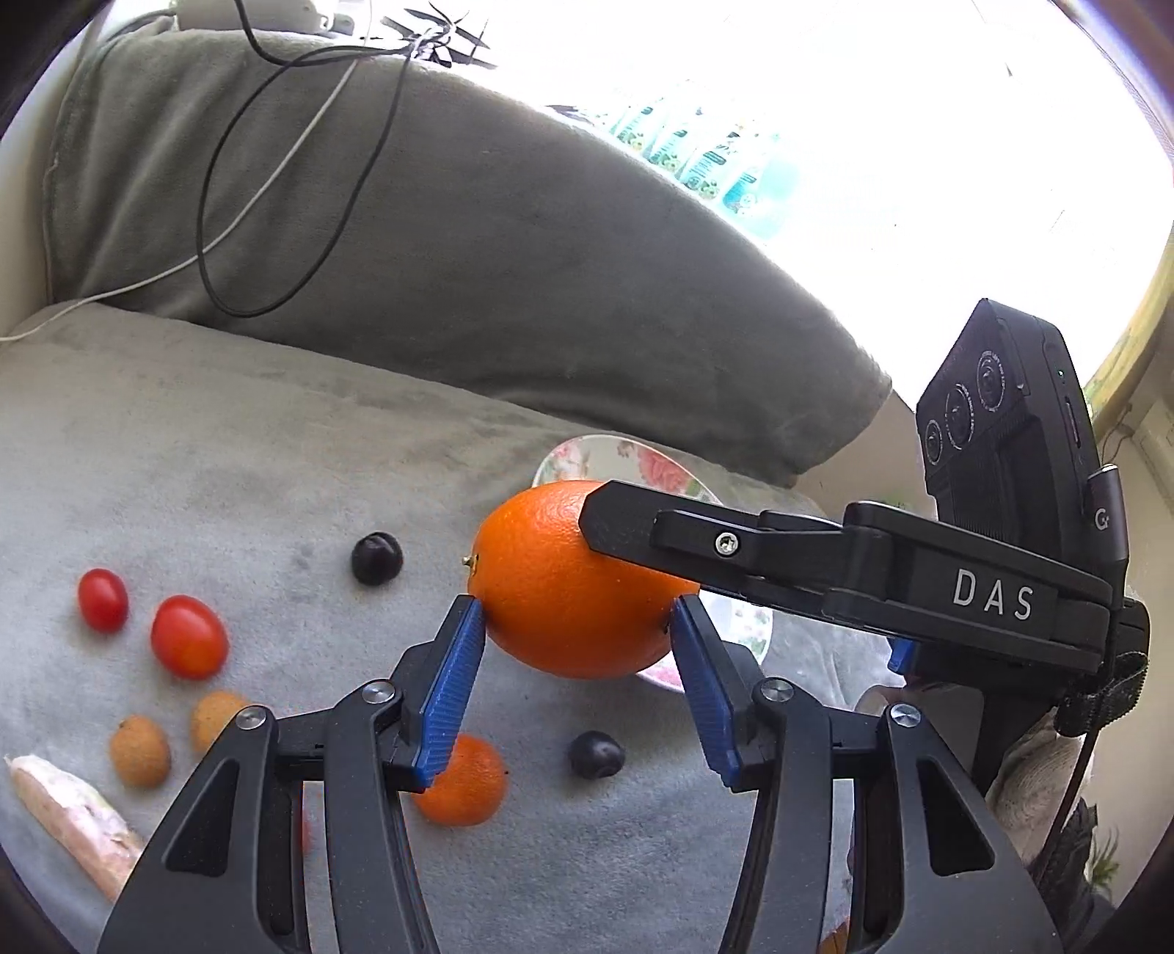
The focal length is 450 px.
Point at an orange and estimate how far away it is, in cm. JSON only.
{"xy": [572, 610], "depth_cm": 11.1}
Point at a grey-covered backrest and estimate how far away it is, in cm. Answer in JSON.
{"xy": [511, 256], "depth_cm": 25.9}
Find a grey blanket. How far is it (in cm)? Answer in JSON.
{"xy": [210, 465], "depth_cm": 16.7}
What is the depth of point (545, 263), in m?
0.269
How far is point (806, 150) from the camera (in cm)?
48.0
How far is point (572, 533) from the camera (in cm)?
11.6
